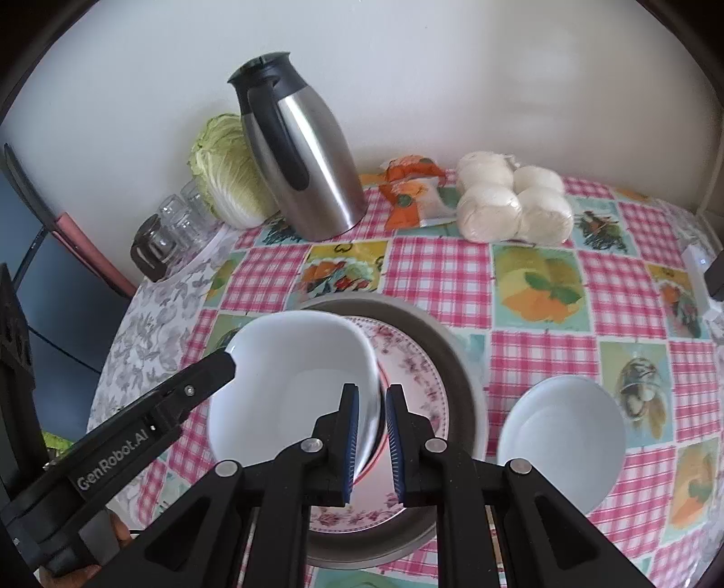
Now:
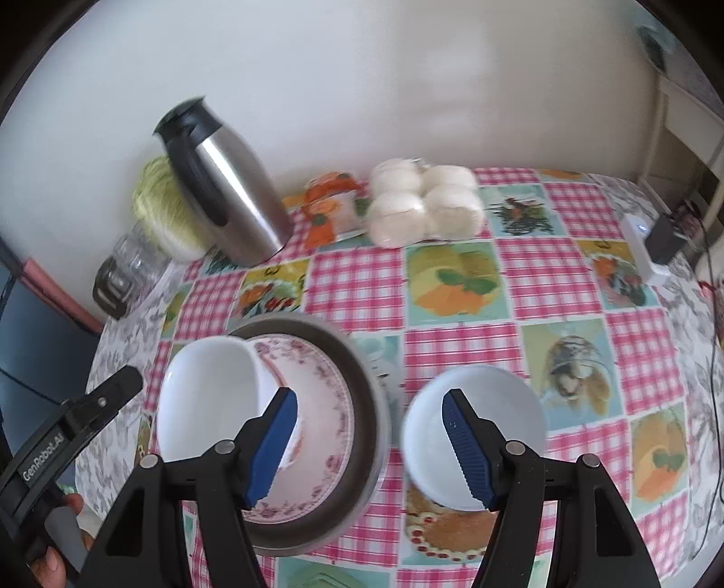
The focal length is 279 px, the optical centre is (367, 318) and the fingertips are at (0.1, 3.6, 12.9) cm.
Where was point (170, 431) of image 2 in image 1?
[226, 417]
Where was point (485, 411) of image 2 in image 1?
[570, 424]
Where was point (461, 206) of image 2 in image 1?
[557, 211]
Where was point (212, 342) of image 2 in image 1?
[299, 317]
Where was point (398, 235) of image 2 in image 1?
[488, 230]
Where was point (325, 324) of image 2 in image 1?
[419, 313]
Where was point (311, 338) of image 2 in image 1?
[402, 326]
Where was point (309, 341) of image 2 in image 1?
[399, 329]
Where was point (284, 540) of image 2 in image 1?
[346, 551]
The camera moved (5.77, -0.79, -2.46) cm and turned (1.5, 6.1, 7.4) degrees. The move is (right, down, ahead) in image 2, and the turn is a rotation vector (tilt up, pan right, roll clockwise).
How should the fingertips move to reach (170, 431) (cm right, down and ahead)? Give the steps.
In image 1: (226, 417)
Lens distortion: too large to triangulate
Depth ≈ 16.6 cm
Right of the camera ≈ -15.5 cm
Down from the camera ≈ 8.9 cm
From the fingertips = (right, down, depth) − fingertips = (-15.5, 8.9, 16.6) − (0.1, 3.6, 12.9) = (-15.6, 5.3, 3.7) cm
Between the fingers? no
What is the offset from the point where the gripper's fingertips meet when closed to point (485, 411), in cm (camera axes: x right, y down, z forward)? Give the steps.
In image 1: (570, 424)
Lens distortion: too large to triangulate
Depth ≈ 21.3 cm
Right of the camera ≈ 10.1 cm
Down from the camera ≈ 7.9 cm
From the fingertips = (right, down, depth) − fingertips = (10.1, 7.9, 21.3) − (0.1, 3.6, 12.9) = (10.0, 4.3, 8.4) cm
Between the fingers? no
